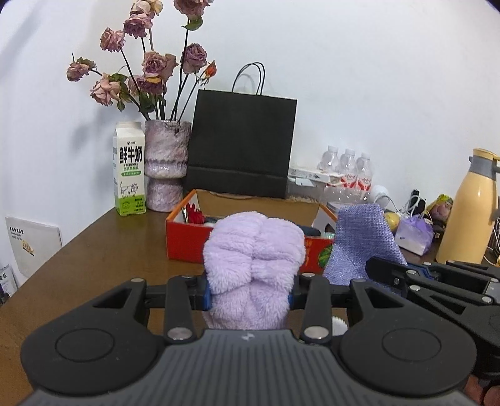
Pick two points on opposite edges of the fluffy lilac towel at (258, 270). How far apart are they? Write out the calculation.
True span ~ 4.7 cm
Opposite edges: (205, 271), (298, 270)
Apparent span = sqrt((298 - 205)**2 + (271 - 270)**2) = 93 px
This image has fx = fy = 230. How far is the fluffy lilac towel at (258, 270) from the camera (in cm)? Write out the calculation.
Distance = focal length * true span / apparent span = 230 * 4.7 / 93 = 11.6 cm
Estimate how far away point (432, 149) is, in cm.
69.0
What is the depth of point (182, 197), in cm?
61.5
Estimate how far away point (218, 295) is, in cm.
10.5
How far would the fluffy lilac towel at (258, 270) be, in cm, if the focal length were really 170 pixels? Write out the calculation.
Distance = focal length * true span / apparent span = 170 * 4.7 / 93 = 8.6 cm
